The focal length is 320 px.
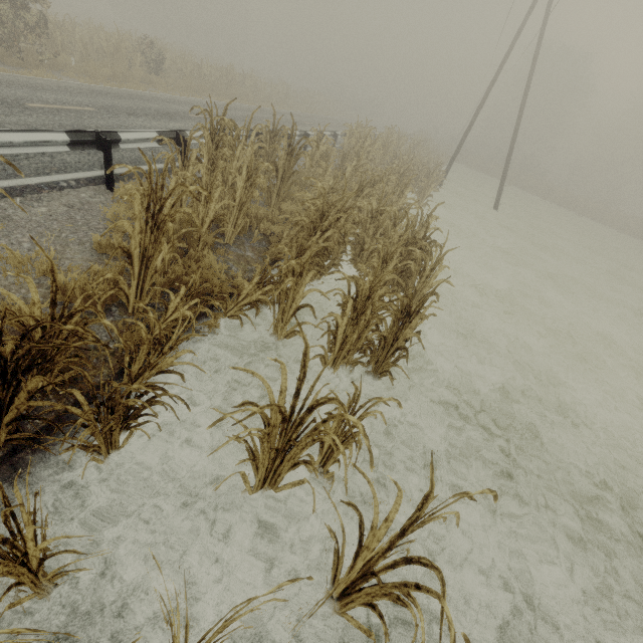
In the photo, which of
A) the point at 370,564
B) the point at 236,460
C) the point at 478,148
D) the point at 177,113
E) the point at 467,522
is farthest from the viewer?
the point at 478,148

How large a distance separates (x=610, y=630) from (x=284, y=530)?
339cm

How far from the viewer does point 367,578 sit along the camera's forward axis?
2123 millimetres

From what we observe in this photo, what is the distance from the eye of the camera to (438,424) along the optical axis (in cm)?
464

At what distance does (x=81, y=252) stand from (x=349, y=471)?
14.9ft

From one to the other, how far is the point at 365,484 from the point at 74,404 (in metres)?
3.02

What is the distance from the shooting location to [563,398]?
6270mm

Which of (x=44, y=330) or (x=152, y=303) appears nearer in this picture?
(x=44, y=330)

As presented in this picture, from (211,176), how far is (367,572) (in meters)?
5.65

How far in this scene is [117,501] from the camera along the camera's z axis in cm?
274

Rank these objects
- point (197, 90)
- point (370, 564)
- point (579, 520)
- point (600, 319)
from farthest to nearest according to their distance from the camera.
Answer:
point (197, 90)
point (600, 319)
point (579, 520)
point (370, 564)

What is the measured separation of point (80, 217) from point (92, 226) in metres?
0.33

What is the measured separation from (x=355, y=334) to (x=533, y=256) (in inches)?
597

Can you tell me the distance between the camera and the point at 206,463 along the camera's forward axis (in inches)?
126

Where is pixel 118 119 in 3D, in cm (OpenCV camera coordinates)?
(-576, -573, 910)

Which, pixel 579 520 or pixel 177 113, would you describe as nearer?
pixel 579 520

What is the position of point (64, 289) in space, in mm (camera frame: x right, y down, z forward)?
(-2871, -354, 3596)

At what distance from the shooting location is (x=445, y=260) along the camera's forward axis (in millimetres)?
10570

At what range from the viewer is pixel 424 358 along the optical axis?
5.84m

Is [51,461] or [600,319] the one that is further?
[600,319]

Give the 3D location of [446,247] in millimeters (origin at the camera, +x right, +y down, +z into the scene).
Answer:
(4593, -2711, 11805)

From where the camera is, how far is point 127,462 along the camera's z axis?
9.82ft

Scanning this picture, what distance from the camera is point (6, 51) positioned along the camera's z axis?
1148 centimetres
